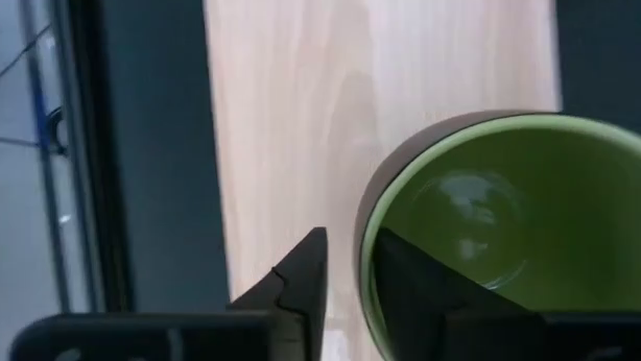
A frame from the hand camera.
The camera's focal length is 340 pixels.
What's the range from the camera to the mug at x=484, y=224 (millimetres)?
144 mm
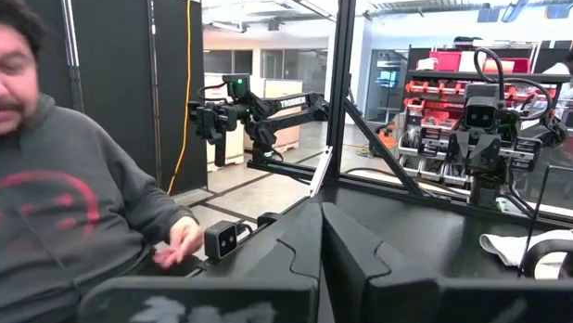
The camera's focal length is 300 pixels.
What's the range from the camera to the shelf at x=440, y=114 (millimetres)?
2309 mm
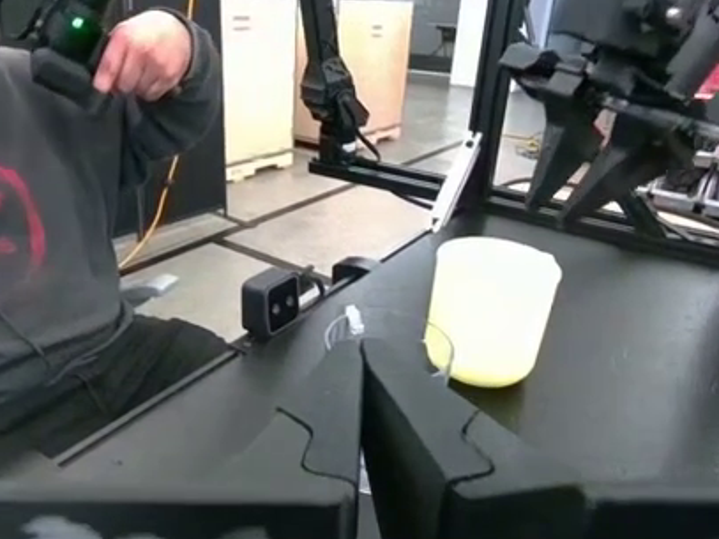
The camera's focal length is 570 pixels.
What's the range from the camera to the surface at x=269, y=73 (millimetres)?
3440 mm
